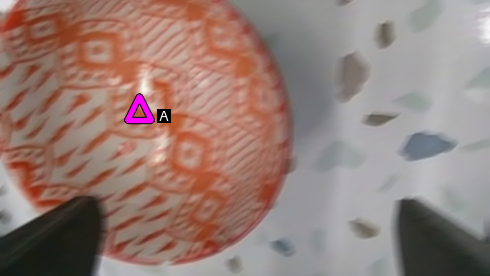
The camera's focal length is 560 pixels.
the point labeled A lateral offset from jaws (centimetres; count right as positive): -5.3
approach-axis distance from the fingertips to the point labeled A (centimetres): 8.8
